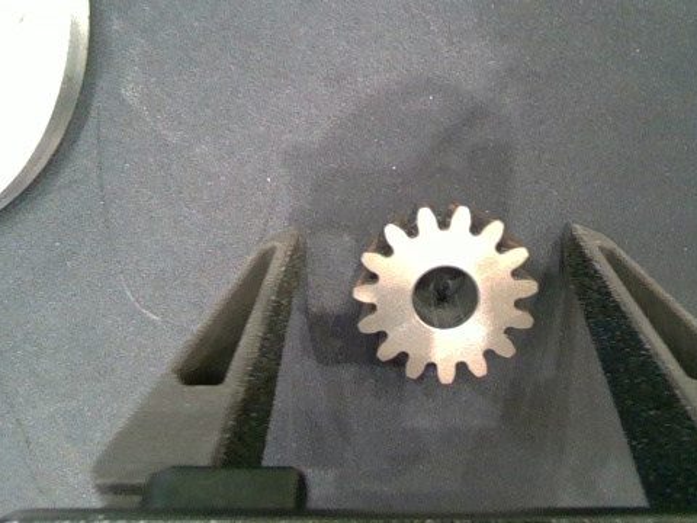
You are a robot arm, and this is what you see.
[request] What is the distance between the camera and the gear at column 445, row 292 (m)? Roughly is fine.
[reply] Close to 0.12 m.
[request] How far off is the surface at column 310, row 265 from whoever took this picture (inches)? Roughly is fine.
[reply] Around 5 in.
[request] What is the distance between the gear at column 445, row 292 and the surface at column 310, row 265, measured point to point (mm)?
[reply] About 38 mm.
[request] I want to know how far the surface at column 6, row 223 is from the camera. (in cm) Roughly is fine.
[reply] Estimated at 14 cm.
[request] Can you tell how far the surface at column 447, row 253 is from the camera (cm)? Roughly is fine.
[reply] The depth is 11 cm.
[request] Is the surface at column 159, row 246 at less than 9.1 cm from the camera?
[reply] No.
